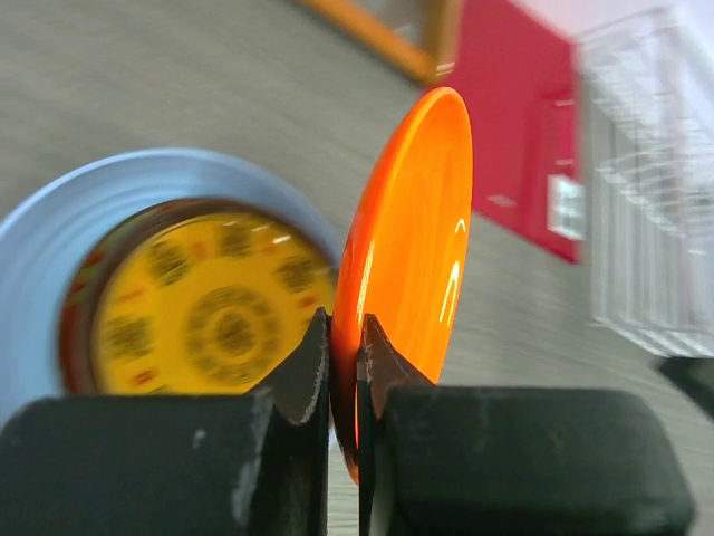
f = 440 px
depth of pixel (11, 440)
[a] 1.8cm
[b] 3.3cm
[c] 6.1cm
b
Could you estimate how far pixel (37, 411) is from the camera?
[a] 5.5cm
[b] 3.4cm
b
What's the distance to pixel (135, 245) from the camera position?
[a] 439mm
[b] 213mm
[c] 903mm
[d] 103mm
b
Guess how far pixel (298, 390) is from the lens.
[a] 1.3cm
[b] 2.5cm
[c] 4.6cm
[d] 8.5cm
d
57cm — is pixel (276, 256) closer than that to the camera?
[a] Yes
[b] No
a
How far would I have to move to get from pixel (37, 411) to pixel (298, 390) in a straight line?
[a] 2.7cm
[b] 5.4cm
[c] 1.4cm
b
